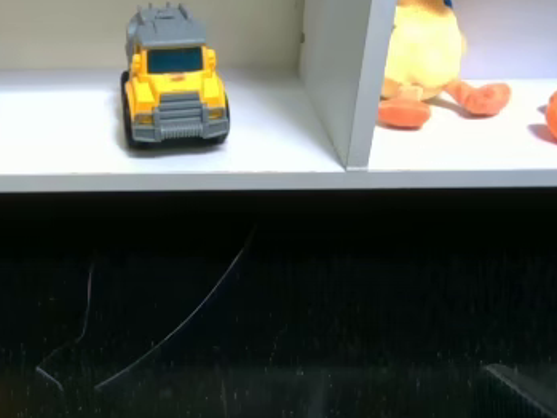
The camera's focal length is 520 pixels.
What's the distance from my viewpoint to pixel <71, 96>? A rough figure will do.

About 38 cm.

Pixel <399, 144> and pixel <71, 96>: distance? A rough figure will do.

About 24 cm.

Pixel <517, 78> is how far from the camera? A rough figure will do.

About 46 cm.

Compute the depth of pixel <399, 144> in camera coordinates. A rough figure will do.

About 33 cm.

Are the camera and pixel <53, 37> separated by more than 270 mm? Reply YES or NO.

YES.

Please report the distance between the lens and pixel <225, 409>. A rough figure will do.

About 26 cm.

